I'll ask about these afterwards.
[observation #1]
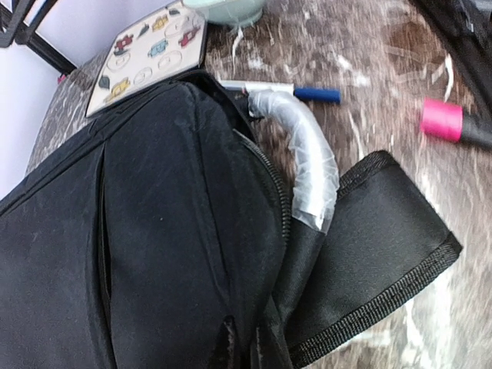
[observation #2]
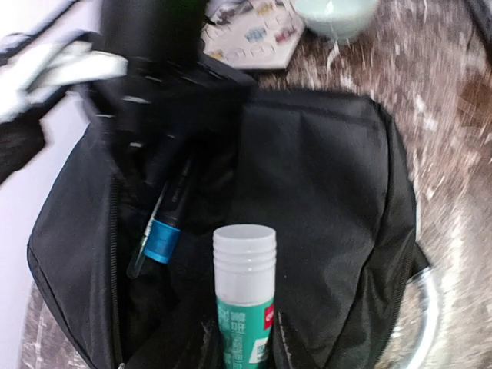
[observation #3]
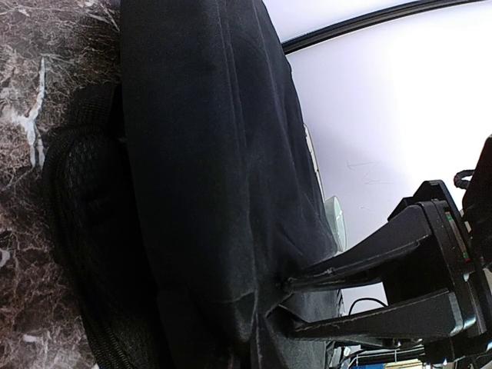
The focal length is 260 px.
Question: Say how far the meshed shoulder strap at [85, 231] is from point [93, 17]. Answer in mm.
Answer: 166

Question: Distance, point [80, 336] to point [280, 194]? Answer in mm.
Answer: 142

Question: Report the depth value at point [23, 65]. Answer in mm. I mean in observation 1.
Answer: 443

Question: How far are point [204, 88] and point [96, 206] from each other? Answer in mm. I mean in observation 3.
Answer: 82

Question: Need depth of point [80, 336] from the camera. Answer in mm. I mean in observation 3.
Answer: 107

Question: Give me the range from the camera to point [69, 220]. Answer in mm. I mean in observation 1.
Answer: 187

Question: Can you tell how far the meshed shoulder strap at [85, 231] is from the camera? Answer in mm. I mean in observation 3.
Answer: 115

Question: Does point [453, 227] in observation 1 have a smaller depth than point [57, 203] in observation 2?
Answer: Yes

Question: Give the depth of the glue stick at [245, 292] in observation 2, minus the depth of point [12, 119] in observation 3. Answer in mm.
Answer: -27

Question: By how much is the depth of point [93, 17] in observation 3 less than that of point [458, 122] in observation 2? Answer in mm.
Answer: 48

